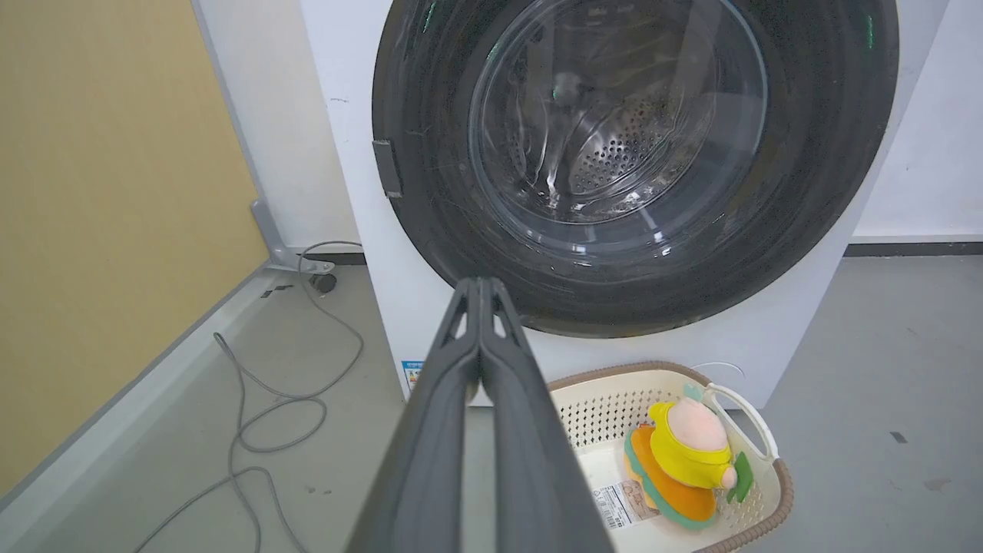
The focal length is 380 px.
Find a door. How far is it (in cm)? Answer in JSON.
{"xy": [431, 222], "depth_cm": 43.7}
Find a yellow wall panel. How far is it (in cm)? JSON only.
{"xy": [99, 192], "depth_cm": 63.9}
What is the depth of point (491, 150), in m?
0.45
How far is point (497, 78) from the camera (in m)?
0.40
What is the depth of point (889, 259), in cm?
97.2
